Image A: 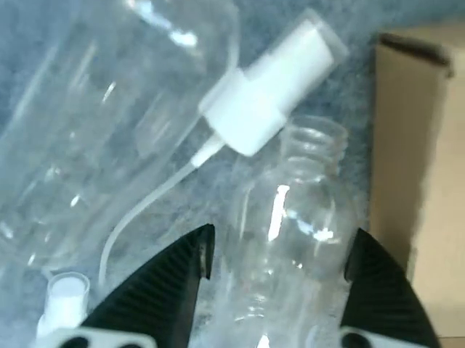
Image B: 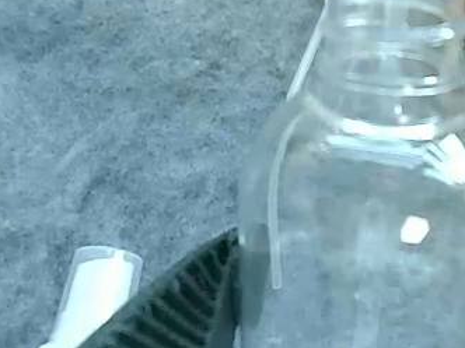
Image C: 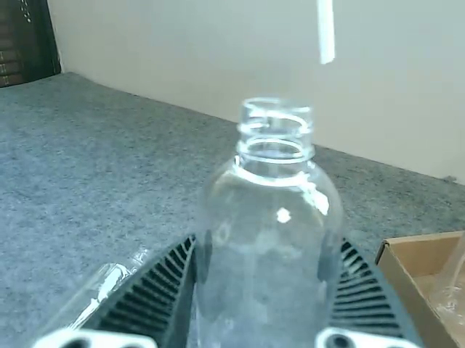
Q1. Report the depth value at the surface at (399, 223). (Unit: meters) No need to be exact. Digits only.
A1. 0.33

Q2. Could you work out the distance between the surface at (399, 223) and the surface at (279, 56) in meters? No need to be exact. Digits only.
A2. 0.26

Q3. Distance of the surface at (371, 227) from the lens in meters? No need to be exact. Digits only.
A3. 0.32

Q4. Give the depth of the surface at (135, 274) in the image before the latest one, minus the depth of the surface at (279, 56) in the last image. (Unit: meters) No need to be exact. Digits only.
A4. -0.27

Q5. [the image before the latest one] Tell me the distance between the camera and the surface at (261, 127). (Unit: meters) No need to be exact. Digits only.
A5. 0.19

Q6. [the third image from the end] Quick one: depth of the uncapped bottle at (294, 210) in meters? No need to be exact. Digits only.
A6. 0.13

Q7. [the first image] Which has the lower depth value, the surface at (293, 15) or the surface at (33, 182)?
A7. surface at (293, 15)

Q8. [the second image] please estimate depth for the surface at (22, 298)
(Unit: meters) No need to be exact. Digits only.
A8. 0.18

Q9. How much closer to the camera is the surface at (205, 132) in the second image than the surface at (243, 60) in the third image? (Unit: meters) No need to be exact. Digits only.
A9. 0.28

